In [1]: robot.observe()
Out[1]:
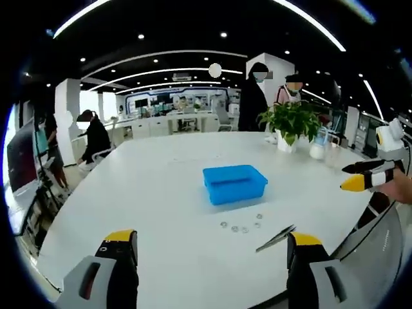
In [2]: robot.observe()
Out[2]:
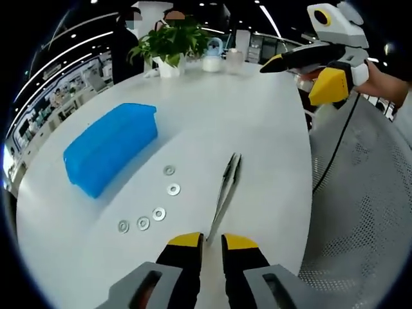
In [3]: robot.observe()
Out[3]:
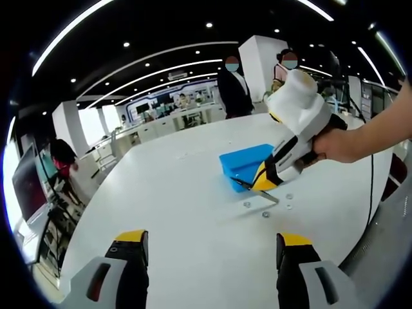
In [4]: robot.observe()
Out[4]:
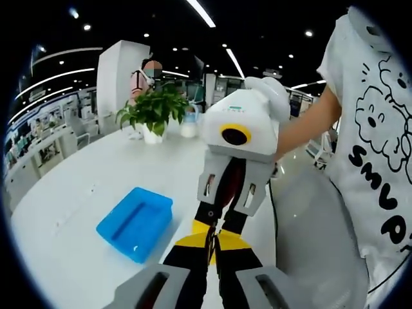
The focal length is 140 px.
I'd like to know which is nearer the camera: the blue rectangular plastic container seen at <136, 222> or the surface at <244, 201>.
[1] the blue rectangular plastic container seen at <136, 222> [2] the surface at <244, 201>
2
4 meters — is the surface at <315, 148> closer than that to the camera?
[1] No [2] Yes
2
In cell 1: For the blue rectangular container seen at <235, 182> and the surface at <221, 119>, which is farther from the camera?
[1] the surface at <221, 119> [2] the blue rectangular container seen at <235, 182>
1
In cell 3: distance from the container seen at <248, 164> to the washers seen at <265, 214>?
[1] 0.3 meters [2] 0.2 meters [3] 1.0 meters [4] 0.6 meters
2
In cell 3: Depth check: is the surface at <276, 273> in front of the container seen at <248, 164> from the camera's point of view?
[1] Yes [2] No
1
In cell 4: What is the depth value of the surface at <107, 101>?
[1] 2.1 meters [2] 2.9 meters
1
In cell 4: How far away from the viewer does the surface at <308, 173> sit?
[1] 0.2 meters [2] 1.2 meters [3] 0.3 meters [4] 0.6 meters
3
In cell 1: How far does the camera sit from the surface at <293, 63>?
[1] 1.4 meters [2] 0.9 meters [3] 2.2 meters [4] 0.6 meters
3
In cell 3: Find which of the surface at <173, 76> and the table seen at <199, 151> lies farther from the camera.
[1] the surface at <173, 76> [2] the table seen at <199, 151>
1
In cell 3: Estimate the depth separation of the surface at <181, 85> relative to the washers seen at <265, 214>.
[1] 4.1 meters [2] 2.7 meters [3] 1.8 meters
1
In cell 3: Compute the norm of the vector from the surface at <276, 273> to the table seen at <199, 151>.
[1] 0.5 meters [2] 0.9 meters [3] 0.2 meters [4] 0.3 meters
1
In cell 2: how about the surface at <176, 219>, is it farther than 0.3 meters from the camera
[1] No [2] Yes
1
